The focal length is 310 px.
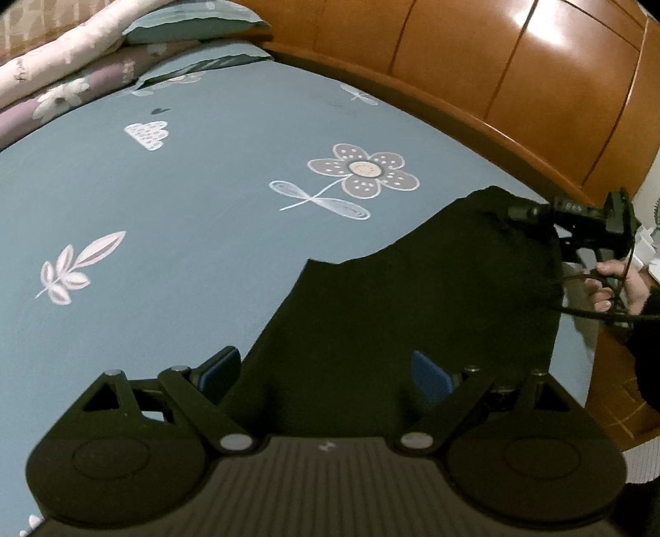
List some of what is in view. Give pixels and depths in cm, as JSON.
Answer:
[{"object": "blue bed sheet", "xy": [185, 198], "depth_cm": 33.3}, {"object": "black cloth", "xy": [412, 298], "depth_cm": 28.5}]

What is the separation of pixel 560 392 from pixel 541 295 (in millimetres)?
300

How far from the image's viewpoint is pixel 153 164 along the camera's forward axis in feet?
1.193

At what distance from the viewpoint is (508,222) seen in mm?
357

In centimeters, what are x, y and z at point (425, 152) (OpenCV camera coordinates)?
(18.5, -23.6, 52.3)

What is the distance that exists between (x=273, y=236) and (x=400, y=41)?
1.996ft

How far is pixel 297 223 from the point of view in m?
0.339

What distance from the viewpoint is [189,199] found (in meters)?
0.332

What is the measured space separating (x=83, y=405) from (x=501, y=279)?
369 millimetres

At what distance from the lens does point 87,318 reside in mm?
218

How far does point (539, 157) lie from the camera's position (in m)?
0.494

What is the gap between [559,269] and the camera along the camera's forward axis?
33.0 cm

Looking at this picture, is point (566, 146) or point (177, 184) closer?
point (177, 184)

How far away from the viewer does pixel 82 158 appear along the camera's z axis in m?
0.356

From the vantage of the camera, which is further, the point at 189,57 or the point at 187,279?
the point at 189,57

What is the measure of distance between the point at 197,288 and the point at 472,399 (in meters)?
0.248

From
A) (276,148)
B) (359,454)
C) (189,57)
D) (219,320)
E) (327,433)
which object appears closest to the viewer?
(359,454)

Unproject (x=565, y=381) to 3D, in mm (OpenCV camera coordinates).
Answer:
(285, 123, 270)
